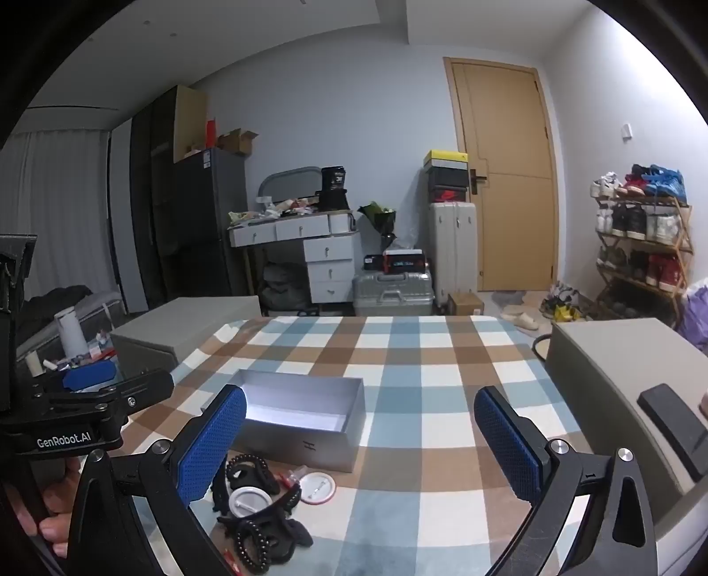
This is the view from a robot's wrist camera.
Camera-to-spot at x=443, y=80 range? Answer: The camera is 1.61 metres from the spot at x=443, y=80.
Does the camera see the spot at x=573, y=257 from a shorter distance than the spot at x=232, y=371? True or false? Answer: False.
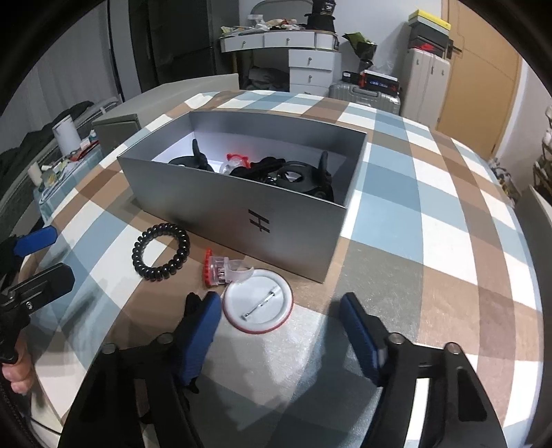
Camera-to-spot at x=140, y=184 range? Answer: The camera is 0.14 metres from the spot at x=140, y=184.
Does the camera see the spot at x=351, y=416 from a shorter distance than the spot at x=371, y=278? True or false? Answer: True.
